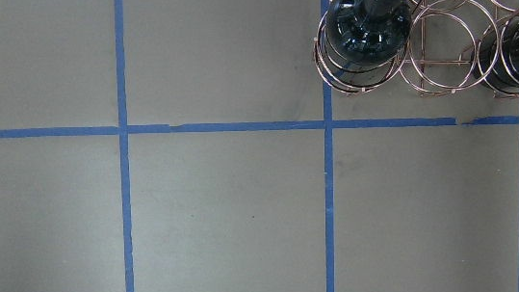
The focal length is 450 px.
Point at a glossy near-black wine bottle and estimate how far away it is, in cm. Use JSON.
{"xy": [369, 14], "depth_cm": 33.0}
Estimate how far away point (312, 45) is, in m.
0.527
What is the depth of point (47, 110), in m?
0.526
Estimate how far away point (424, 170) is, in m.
0.539
